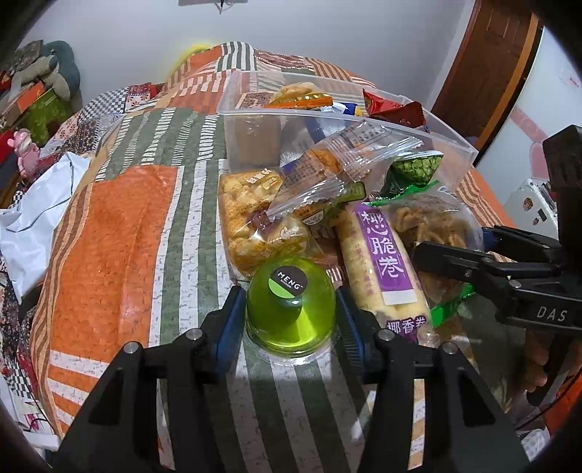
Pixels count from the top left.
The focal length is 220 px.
Which of the purple-labelled roll pack or the green jelly cup could be slid right, as the camera sees it, without getting any closer to the other?
the purple-labelled roll pack
Is pulling the purple-labelled roll pack to the left in the photo a way to move it away from the green jelly cup?
no
